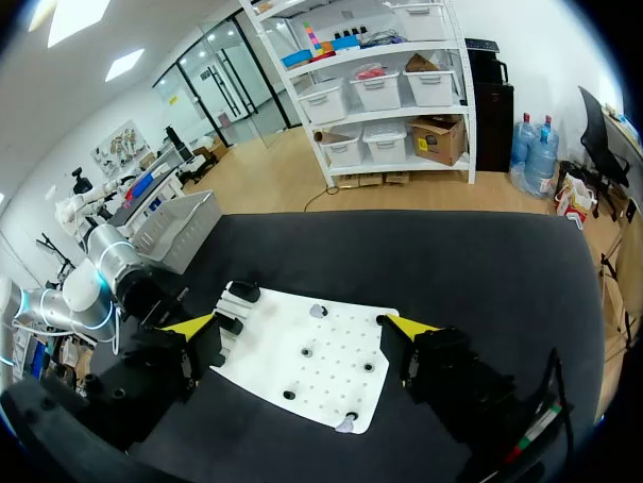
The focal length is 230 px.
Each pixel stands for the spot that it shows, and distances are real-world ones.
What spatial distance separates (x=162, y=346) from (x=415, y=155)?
1.739 meters

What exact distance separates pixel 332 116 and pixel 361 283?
4.315 feet

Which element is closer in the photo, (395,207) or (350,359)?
(350,359)

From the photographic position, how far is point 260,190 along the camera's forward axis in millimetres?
2240

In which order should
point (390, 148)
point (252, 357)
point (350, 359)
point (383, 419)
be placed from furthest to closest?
point (390, 148) → point (252, 357) → point (350, 359) → point (383, 419)

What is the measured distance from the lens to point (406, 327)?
0.295 ft

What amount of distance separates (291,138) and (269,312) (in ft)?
10.341

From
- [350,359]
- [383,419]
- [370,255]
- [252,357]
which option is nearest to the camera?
[383,419]

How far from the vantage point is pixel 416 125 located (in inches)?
47.59

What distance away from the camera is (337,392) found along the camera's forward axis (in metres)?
0.214

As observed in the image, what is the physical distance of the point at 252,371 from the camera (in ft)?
0.851

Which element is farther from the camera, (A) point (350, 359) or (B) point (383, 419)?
(A) point (350, 359)

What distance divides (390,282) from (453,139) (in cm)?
135.0

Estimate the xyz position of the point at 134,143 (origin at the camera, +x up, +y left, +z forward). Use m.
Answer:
(1.919, 3.579, 2.897)

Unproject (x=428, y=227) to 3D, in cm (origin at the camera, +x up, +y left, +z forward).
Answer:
(2.3, -17.3, 33.3)

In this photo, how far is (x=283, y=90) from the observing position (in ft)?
9.738

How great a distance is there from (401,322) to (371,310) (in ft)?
0.602

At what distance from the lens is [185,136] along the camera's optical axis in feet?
12.844

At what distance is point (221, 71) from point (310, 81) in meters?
2.397

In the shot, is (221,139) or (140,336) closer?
(140,336)

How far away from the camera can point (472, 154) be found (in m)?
1.191

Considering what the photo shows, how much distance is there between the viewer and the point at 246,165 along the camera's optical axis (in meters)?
2.909

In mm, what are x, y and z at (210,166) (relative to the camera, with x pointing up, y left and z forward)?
(1382, 2010, 3607)
